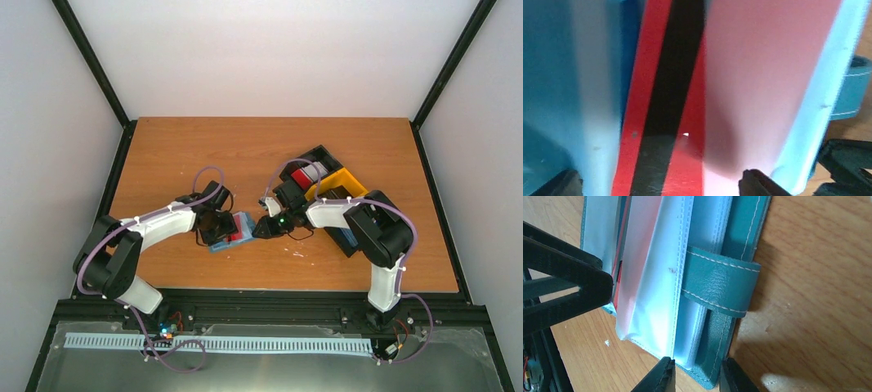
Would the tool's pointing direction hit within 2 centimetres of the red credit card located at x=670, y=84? no
